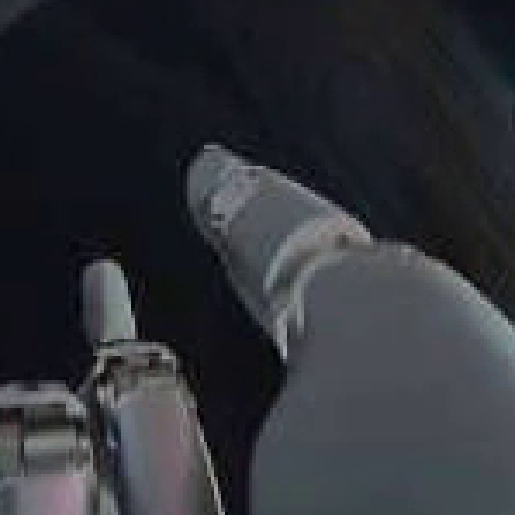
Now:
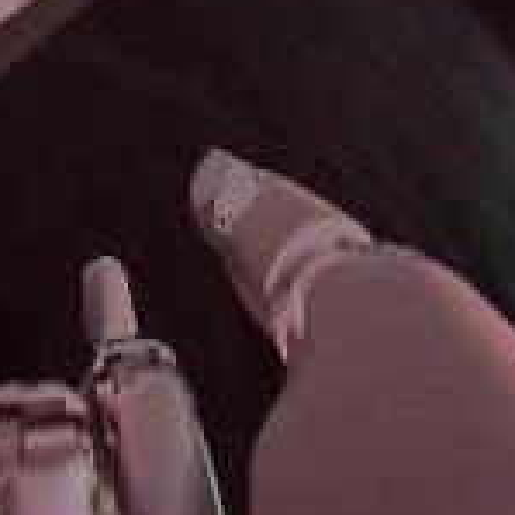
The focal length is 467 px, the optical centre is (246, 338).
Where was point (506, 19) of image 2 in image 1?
[495, 27]
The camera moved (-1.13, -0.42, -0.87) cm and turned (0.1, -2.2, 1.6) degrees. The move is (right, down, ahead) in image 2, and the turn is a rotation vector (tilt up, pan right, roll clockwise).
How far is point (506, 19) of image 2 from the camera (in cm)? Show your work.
In image 1: (495, 27)
Lens distortion: too large to triangulate
Depth ≈ 209.0 cm
